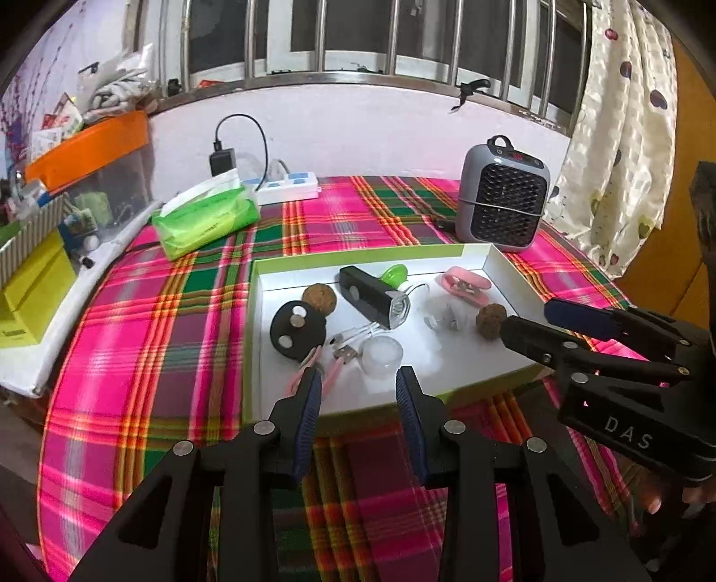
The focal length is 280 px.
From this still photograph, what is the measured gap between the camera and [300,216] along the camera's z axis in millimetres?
362

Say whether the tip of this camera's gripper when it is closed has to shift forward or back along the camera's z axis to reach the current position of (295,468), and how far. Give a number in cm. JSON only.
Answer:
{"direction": "back", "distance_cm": 6.5}

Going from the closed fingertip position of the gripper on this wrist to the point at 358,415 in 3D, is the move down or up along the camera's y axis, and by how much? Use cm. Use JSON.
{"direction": "down", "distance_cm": 2.4}

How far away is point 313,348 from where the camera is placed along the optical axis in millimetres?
184

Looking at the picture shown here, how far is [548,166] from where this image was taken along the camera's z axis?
553 millimetres

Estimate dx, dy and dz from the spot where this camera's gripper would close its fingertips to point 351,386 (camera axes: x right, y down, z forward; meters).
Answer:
(-0.004, 0.021, 0.051)

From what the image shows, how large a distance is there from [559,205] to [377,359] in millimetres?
782

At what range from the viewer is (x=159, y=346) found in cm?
19.3

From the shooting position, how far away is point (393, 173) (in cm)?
54.5

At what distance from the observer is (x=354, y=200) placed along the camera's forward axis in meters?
0.416

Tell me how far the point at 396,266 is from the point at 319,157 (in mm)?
395

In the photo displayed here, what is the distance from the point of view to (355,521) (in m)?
0.117

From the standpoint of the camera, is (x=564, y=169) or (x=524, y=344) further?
(x=564, y=169)

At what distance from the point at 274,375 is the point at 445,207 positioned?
1.237ft

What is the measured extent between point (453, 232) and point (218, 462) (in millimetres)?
367

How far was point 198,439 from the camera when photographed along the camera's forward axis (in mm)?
143

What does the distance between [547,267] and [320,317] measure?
305 millimetres

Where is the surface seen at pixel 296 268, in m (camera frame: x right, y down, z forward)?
(-0.054, -0.031, 0.238)

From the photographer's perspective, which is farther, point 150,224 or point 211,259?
point 150,224

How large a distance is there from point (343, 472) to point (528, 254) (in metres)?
0.353

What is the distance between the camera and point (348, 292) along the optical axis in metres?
0.229

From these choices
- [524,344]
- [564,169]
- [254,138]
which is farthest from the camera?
[564,169]

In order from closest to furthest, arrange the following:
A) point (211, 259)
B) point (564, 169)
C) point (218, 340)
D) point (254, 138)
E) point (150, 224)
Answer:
point (218, 340) → point (211, 259) → point (150, 224) → point (254, 138) → point (564, 169)

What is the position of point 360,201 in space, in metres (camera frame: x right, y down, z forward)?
(0.004, -0.163, 0.414)

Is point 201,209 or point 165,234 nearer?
point 165,234

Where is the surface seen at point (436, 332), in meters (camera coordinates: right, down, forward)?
(0.064, 0.023, 0.220)

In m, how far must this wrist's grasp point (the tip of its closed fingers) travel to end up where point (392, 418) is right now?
0.045
